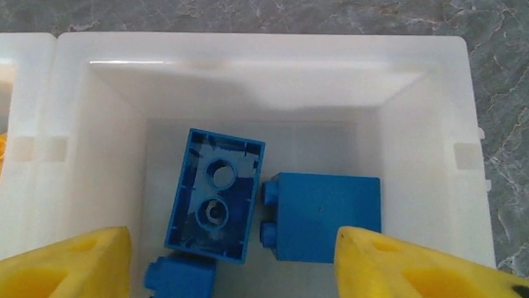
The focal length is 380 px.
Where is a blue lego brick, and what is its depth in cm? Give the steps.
Location: (221, 171)
Endpoints: (204, 255), (227, 135)
Size in pixels = sqrt((227 - 204)**2 + (255 - 135)**2) = 122 px
Actual size ~ 4.6 cm
Distance = focal length * actual size / size in pixels = 380 * 4.6 / 122 = 14.3 cm
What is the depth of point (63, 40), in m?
0.112
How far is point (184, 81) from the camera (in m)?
0.120
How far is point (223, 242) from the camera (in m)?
0.147
